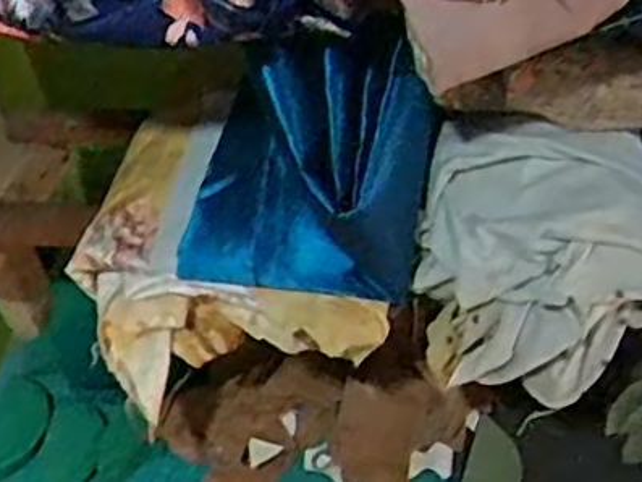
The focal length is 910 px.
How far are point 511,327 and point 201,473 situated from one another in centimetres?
38.2

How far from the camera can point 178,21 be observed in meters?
0.557

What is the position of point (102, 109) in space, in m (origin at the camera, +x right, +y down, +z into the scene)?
(-0.222, -0.134, 0.930)

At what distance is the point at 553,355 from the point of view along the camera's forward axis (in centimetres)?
66.3

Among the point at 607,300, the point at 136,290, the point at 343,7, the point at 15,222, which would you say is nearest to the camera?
the point at 343,7

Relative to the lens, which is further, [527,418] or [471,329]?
[527,418]

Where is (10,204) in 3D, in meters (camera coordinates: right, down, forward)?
(-0.292, -0.034, 0.863)

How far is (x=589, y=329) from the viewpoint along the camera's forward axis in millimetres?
645

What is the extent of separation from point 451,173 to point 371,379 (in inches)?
12.41

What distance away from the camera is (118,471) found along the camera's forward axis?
90.2 cm

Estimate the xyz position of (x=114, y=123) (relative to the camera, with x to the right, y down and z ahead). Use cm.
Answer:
(-21.4, -12.1, 94.4)

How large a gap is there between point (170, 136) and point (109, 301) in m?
0.150

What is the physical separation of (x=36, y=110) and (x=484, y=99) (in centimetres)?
50.3

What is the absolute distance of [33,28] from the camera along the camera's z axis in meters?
0.566

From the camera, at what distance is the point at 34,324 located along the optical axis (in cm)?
100.5

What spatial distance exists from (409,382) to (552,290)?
0.998 feet

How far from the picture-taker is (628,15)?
54.3 cm

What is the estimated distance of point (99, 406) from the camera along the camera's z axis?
0.945m

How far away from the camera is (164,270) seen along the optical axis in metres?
0.684

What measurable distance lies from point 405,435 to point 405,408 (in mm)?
27

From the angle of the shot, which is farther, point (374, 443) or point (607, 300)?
point (374, 443)

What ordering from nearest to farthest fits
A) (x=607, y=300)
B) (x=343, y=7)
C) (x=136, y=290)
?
1. (x=343, y=7)
2. (x=607, y=300)
3. (x=136, y=290)
